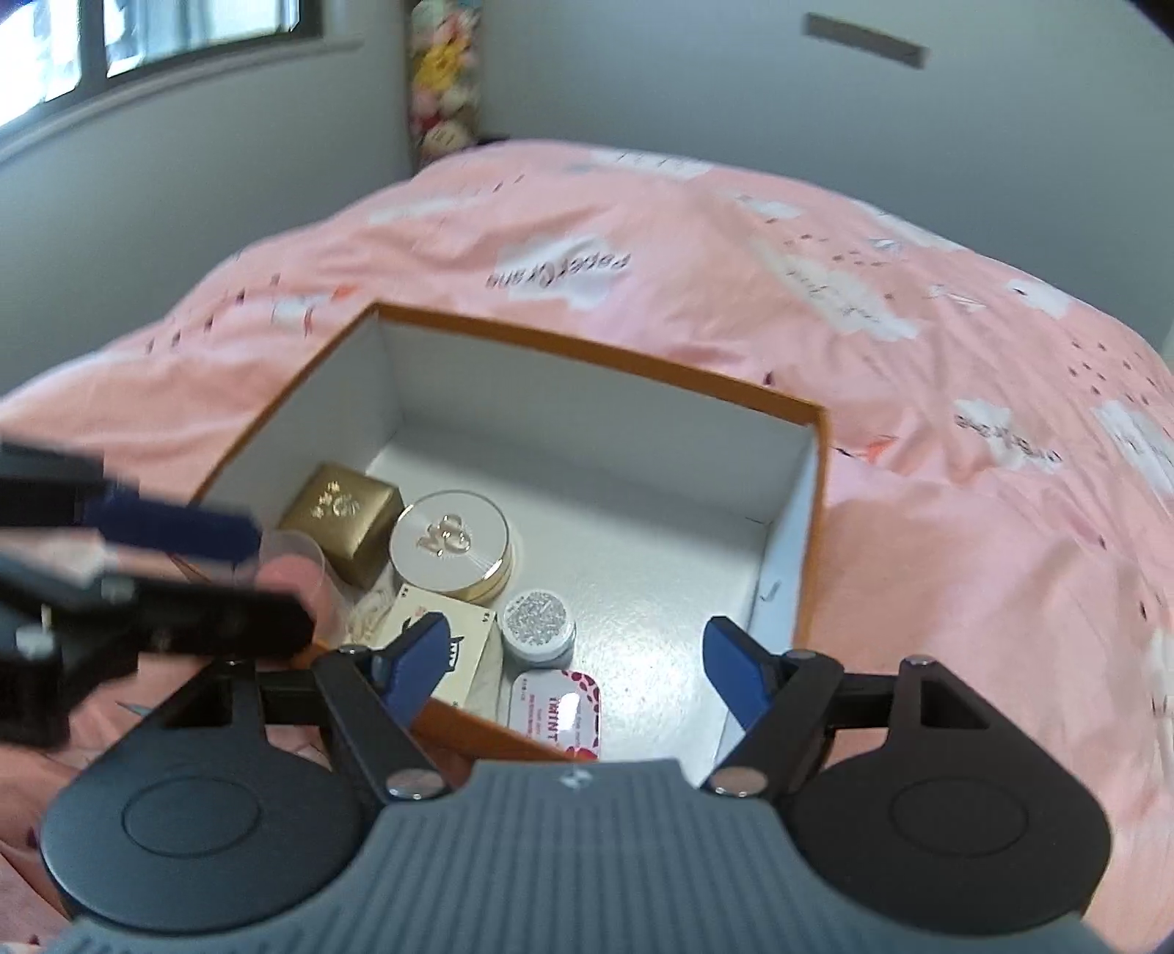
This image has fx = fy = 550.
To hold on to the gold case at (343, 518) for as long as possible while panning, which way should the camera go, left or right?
Left

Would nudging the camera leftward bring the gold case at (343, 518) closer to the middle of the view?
Yes

